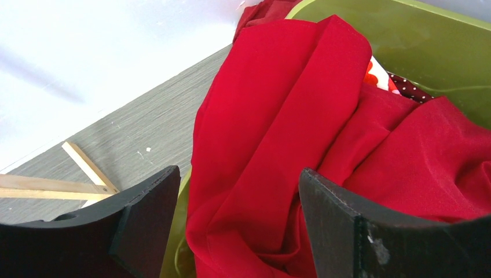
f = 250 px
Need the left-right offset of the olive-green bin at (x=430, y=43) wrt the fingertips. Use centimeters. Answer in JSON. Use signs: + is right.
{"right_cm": 21.1}

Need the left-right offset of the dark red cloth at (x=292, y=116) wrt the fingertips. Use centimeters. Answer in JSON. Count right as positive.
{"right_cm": 4.4}

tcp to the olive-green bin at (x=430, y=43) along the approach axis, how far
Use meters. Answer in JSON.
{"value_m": 0.176}

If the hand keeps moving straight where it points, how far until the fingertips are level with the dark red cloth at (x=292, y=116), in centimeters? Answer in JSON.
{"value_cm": 6.7}

